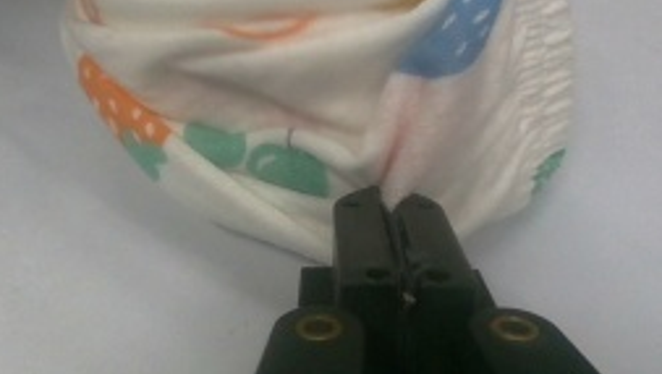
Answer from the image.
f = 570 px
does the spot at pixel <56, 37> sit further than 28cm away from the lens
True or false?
false
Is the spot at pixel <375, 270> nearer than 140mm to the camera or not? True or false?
true
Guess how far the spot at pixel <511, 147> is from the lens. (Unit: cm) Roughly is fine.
about 10cm
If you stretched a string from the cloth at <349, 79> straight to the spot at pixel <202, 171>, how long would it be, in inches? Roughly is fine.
about 1in
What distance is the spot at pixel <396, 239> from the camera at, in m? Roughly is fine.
about 0.08m
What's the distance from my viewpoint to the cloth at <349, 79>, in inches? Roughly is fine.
about 3in
